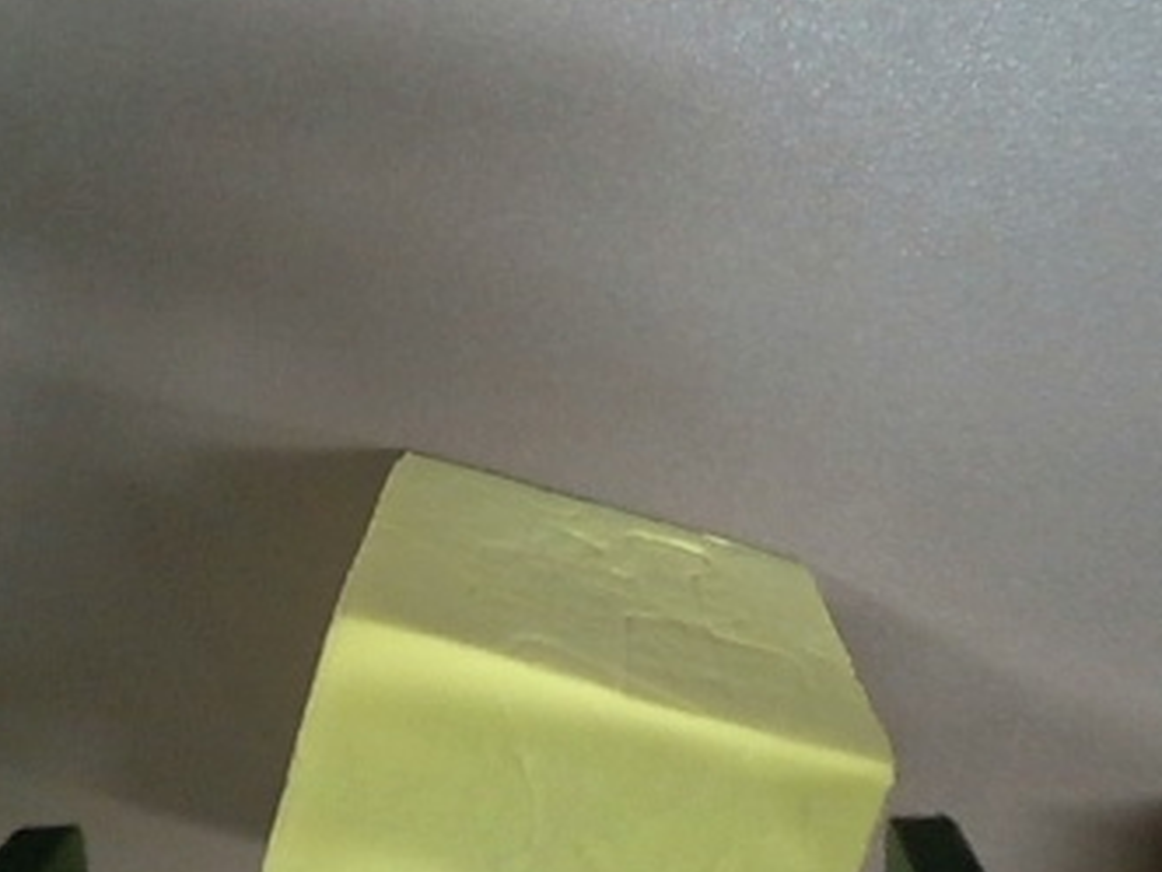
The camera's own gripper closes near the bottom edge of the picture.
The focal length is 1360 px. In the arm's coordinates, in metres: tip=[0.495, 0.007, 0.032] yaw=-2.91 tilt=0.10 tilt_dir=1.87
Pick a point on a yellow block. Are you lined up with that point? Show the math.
Yellow block: at (572, 845)
Where the gripper would land: (489, 838)
Offset right in the image ≈ 0.010 m
Offset up in the image ≈ 0.014 m
Image right, in the arm's axes = (cos(yaw), sin(yaw)) = (cos(-2.91), sin(-2.91)) = (-0.973, -0.230)
Image up, in the arm's axes = (-sin(yaw), cos(yaw)) = (0.230, -0.973)
Move = offset right × image right + offset up × image up = 0.010 × (-0.973, -0.230) + 0.014 × (0.230, -0.973) = (-0.007, -0.016) m
New position = tip + move = (0.495, 0.007) + (-0.007, -0.016) = (0.488, -0.009) m
Distance to move = √((-0.007)² + (-0.016)²) = 0.017 m
Lined up (within 0.02 m)? 0.017 < 0.02, so yes
